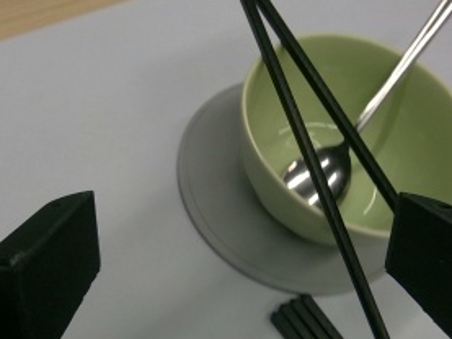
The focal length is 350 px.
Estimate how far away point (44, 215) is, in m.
0.08
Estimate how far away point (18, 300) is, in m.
0.06
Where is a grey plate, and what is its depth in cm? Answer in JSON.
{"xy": [289, 263], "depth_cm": 20.1}
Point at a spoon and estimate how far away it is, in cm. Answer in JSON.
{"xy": [333, 155], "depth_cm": 20.1}
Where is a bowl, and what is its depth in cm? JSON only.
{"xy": [420, 137], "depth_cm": 20.5}
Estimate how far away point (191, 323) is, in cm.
18.3
